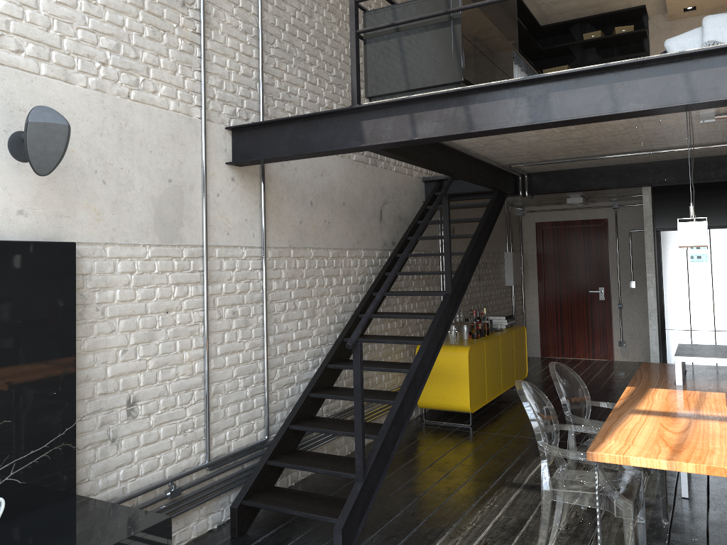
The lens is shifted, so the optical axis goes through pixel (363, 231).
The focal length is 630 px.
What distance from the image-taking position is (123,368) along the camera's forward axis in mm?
3292

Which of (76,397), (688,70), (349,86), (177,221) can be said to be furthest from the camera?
(349,86)

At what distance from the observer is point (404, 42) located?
3578mm

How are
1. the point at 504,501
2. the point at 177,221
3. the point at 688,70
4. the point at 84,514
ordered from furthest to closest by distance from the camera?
the point at 504,501 → the point at 177,221 → the point at 688,70 → the point at 84,514

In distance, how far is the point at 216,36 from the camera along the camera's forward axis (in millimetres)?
4052

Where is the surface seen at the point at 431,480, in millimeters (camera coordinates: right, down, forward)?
(494, 1816, 4577)

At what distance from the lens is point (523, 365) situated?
306 inches

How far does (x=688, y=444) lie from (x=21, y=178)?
128 inches

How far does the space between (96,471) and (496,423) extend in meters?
4.08

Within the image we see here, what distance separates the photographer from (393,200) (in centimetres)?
624

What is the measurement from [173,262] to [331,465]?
1556 millimetres

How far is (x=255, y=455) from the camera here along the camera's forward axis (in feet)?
13.6

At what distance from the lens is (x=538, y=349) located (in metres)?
10.3

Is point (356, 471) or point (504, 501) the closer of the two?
point (356, 471)

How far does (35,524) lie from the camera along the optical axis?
2.57m

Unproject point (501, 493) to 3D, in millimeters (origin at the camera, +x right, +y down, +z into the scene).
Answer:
(942, 1787, 4286)

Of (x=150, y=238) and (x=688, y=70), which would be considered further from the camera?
(x=150, y=238)

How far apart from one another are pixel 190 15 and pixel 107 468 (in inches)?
104

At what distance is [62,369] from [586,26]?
945cm

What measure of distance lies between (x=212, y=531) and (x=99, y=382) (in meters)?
1.29

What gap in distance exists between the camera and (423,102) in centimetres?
348

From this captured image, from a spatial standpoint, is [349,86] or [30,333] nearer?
[30,333]

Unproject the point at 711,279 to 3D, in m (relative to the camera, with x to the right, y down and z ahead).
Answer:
(3.64, 0.50, 6.59)
